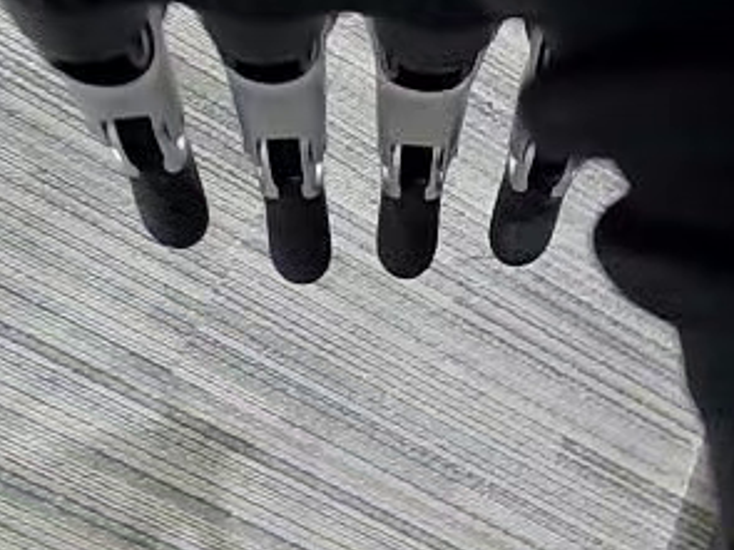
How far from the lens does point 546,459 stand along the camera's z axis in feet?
1.805

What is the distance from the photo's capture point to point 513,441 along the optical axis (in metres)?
0.549

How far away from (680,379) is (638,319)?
5.7 centimetres

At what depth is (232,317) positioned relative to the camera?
0.536 meters

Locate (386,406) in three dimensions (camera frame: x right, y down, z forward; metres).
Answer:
(0.014, 0.093, 0.539)

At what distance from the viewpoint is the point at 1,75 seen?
1.798 feet

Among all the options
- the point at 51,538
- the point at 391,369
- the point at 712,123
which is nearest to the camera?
the point at 712,123

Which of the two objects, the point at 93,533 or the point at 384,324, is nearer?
the point at 93,533

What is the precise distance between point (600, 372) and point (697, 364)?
1.782 feet

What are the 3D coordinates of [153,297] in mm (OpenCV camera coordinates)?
(-143, 16, 530)

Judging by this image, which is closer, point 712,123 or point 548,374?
point 712,123

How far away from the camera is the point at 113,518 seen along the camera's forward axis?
1.585ft

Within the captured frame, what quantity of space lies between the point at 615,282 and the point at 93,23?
0.069m

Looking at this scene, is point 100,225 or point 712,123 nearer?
point 712,123

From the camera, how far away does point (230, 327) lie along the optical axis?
53.4cm

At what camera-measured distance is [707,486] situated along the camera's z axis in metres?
0.569

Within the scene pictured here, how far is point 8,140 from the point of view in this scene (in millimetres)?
538

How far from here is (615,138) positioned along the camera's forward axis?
0.061 m

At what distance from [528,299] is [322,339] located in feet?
0.523

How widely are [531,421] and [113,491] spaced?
294 millimetres

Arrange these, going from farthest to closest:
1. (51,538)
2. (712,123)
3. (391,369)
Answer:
1. (391,369)
2. (51,538)
3. (712,123)

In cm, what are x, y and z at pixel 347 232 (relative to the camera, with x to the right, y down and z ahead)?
(-1.4, -2.8, 57.0)

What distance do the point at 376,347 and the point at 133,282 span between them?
170mm
